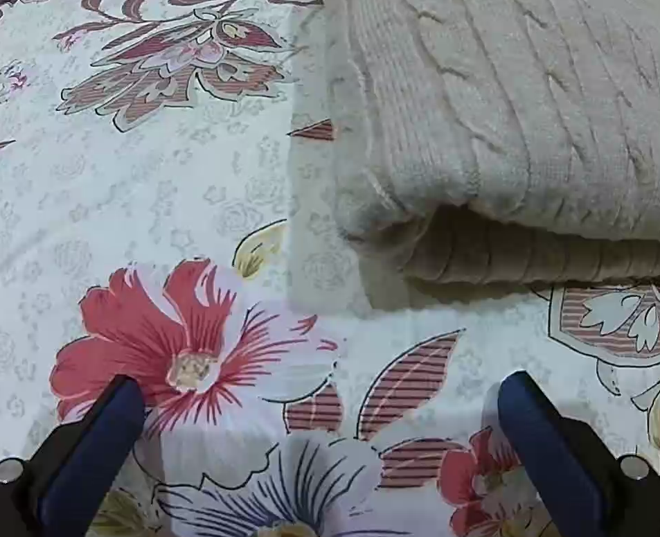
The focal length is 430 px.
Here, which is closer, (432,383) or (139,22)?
(432,383)

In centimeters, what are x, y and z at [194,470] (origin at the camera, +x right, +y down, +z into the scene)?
(-3.9, 5.9, 11.1)

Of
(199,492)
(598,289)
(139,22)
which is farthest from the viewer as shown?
(139,22)

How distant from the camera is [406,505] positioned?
110mm

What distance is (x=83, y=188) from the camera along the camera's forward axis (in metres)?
0.147

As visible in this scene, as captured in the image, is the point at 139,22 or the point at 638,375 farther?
the point at 139,22

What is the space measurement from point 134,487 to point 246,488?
0.035 m

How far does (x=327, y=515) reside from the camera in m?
0.108

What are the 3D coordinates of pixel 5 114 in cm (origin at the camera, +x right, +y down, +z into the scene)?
(-16.8, -8.0, 16.3)

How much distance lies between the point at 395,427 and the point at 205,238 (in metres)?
0.088

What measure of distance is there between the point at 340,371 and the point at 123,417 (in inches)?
2.54

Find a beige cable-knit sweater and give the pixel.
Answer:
(546, 102)

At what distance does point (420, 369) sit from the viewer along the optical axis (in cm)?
12.7

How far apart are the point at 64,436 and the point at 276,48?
18.0 cm

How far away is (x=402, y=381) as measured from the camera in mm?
126

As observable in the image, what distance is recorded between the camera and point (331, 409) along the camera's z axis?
121 mm

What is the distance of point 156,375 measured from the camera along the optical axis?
0.121m

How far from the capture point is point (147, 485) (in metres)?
0.108

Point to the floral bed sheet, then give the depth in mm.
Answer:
[104, 171], 150 mm
